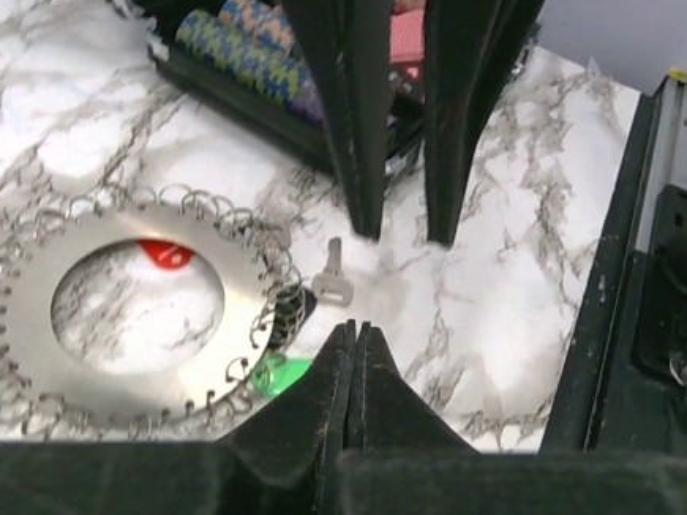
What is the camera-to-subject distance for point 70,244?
1.143 feet

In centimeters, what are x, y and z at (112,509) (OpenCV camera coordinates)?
(-1.2, 1.3, 3.2)

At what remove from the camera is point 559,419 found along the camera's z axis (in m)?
0.342

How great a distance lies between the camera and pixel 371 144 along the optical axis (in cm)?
15.0

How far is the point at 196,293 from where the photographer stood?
351mm

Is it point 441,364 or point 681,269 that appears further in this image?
point 681,269

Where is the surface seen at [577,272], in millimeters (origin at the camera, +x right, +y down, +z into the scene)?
(161, 10, 417)

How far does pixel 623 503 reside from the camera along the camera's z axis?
0.031m

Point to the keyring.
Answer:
[33, 338]

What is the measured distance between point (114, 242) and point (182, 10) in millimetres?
207

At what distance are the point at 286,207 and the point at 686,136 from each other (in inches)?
15.80

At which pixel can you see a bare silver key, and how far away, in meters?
(334, 274), 0.376 meters

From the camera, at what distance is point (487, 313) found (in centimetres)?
37.9

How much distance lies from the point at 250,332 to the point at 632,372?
23.4 cm

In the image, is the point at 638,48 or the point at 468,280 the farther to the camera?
the point at 638,48

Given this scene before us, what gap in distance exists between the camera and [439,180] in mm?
138

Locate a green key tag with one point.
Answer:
(283, 373)

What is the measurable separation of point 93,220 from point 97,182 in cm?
4.1

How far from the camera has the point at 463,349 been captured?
0.358 metres

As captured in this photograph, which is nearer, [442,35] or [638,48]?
[442,35]
